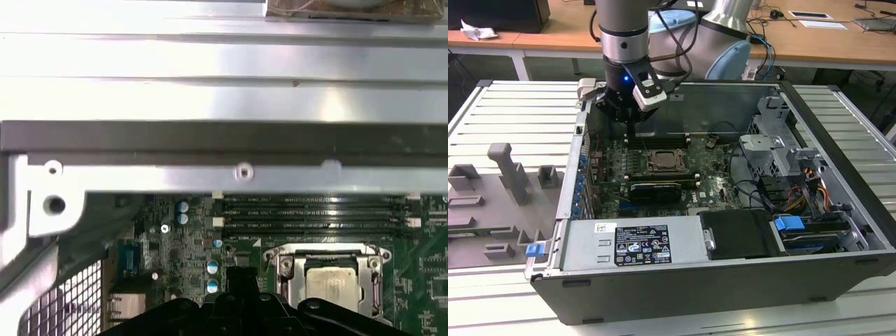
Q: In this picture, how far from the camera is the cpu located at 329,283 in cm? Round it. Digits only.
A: 21
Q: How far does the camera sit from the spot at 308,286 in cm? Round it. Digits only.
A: 21
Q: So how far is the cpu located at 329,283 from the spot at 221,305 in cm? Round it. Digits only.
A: 14
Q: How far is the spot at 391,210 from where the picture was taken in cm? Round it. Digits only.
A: 22
